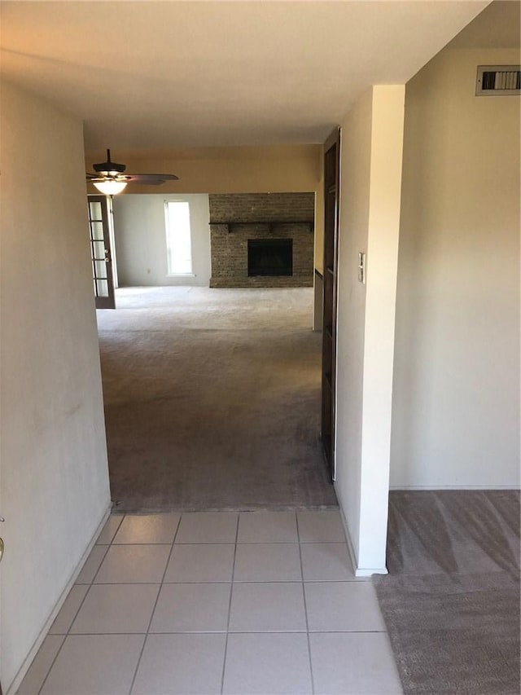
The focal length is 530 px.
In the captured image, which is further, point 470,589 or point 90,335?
point 90,335

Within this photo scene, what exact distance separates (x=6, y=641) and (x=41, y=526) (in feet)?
1.31

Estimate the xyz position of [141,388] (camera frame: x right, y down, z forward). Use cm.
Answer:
(-114, 39, 505)

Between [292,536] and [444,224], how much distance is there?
1.79 metres

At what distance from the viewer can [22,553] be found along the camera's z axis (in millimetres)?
1864

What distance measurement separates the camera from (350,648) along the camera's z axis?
1928mm

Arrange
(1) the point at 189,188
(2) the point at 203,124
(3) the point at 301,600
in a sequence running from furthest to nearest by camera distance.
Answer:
(1) the point at 189,188 → (2) the point at 203,124 → (3) the point at 301,600

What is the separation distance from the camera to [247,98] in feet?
6.82

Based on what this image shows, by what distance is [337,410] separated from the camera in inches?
115

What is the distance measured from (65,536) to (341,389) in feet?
4.89

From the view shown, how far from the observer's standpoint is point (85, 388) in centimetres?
255

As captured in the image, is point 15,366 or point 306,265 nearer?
point 15,366

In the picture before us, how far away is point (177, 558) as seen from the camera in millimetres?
2479

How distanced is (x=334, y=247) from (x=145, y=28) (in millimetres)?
1753

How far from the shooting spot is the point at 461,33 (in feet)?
7.98

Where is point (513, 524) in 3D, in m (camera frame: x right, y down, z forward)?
(1.29, 0.90, 2.70)

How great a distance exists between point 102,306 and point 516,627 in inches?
344

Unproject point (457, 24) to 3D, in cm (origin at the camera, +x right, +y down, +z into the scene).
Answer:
(51, -84, 137)

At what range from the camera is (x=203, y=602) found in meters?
2.19

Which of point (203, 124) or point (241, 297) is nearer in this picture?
point (203, 124)

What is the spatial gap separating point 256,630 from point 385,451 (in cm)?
88

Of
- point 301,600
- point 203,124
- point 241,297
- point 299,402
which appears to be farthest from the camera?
point 241,297

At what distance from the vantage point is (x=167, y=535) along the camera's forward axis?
2670 millimetres
